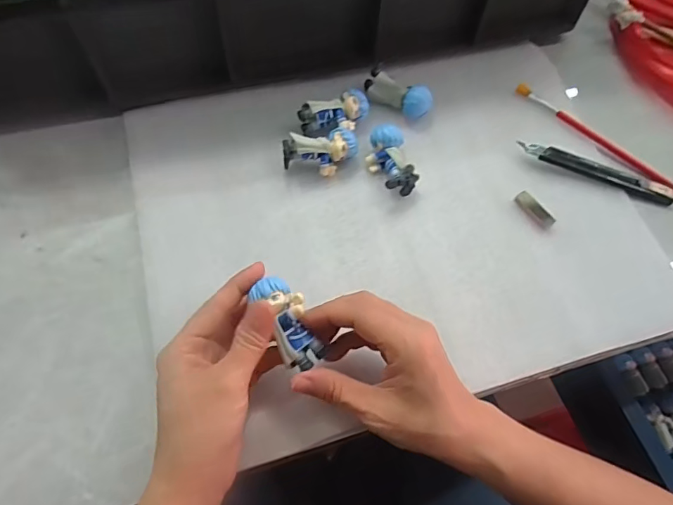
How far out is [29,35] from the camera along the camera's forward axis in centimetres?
37.2

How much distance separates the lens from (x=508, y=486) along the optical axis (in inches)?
11.38

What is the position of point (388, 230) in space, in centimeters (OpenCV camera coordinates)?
(4.3, -1.8, 40.4)

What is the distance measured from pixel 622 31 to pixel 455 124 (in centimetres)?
23.4

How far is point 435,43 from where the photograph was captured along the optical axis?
1.596 feet

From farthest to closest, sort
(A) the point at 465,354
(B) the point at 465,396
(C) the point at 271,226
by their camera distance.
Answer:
(C) the point at 271,226
(A) the point at 465,354
(B) the point at 465,396

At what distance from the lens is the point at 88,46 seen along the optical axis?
1.259 feet

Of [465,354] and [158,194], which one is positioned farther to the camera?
[158,194]

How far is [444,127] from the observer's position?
451mm

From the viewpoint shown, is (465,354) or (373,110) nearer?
(465,354)

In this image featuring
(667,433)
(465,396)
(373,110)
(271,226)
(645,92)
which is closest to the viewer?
(465,396)

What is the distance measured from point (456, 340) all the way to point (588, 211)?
0.542ft

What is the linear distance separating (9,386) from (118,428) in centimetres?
8.1

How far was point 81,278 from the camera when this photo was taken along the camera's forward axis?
37.5 cm

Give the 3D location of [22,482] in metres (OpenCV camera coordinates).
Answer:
(-0.195, 0.143, 0.310)

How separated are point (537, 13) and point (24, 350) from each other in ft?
1.763

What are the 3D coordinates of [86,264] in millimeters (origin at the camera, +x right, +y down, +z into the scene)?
(-190, 9, 379)

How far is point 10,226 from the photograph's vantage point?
393 mm

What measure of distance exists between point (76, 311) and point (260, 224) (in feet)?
0.486

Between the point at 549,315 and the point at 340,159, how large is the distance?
0.209 metres

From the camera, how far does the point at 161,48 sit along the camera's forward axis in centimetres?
40.6

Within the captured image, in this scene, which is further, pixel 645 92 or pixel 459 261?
pixel 645 92

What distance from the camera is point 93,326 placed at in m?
0.359
